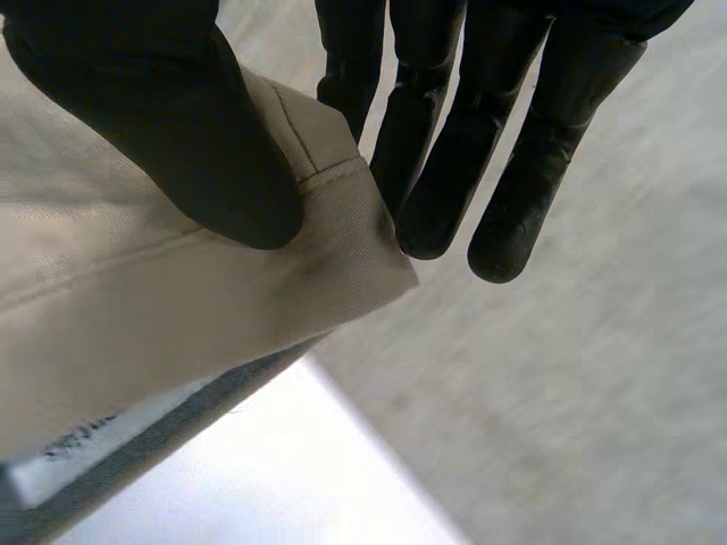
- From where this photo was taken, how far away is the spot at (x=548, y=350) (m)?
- 0.619 m.
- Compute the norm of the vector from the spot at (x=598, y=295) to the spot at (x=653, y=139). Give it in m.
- 0.216 m.
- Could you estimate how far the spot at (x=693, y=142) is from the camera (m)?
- 0.561 m.
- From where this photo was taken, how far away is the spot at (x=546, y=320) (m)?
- 0.622 m.
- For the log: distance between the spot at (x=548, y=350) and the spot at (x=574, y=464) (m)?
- 0.156 m.
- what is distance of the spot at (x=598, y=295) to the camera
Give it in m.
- 0.598 m.
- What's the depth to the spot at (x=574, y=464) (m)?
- 0.600 m.
